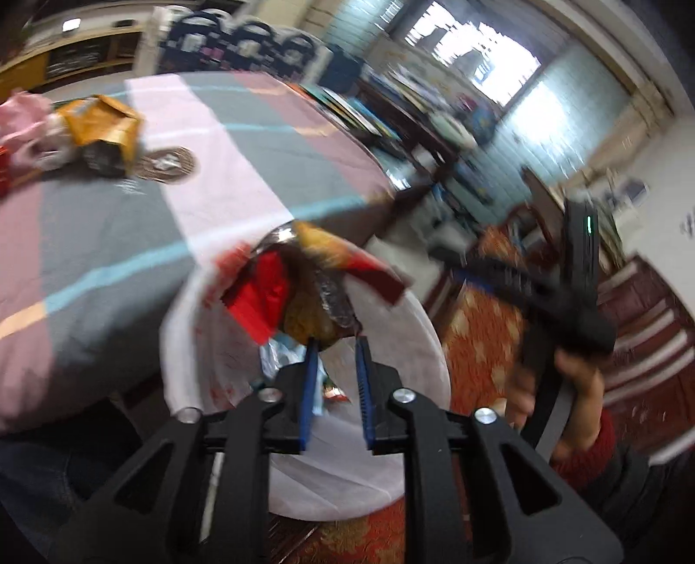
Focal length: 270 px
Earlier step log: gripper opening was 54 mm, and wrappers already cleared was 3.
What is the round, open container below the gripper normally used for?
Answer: It is normally used for collecting rubbish.
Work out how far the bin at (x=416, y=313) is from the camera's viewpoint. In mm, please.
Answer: 304
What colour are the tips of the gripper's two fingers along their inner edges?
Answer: The inner edges are blue.
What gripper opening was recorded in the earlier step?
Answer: 54 mm
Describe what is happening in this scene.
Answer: A black gripper is over a white-lined bin beside a bed or table covered with a striped cloth, and crumpled wrappers are at or in the bin. More wrappers and a round brown object sit on the cloth. On the right, a hand holds a second black device, with wooden furniture and a bright window in the cluttered room behind.
